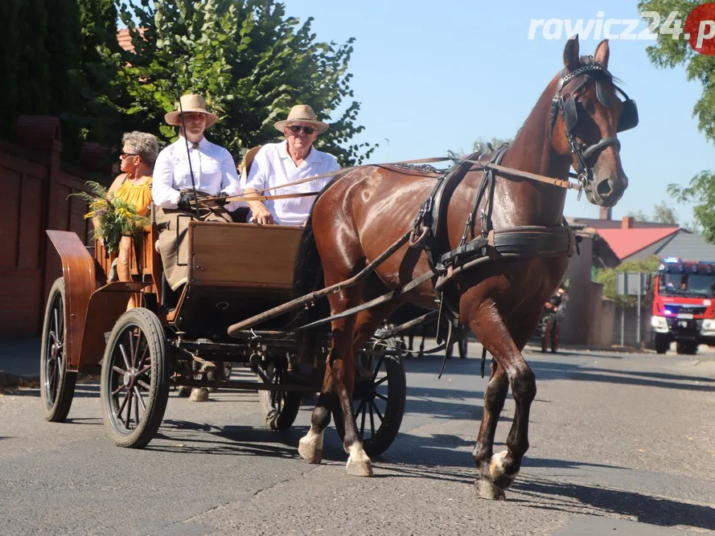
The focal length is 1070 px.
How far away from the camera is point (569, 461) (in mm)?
7832

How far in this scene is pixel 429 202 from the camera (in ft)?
20.5

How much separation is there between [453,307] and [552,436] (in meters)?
3.73

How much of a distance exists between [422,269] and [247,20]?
9.41m

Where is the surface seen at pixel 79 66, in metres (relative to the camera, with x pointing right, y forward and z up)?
(-5.33, 20.47, 3.87)

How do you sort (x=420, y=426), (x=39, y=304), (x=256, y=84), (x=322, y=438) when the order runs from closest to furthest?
1. (x=322, y=438)
2. (x=420, y=426)
3. (x=256, y=84)
4. (x=39, y=304)

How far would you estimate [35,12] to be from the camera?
19.4 m

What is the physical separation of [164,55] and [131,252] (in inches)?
327

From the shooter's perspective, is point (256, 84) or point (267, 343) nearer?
point (267, 343)

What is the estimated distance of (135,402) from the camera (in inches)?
278

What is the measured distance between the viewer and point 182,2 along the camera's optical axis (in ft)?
51.6

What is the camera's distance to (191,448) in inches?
282

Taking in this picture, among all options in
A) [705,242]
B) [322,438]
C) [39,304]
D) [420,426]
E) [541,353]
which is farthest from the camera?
[541,353]

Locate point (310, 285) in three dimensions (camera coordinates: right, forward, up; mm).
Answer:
(-320, 7352, -121)

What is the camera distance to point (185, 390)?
11053 millimetres

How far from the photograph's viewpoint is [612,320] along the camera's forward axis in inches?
2141

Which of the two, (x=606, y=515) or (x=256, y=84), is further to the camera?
(x=256, y=84)

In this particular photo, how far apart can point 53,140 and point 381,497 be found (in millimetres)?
13997

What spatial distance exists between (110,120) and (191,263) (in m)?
9.80

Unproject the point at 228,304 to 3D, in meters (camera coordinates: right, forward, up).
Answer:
(-0.90, 7.43, -0.25)

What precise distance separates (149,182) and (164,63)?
7.76 metres

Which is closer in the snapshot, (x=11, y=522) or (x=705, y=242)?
(x=11, y=522)

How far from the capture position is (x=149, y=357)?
6.95 meters
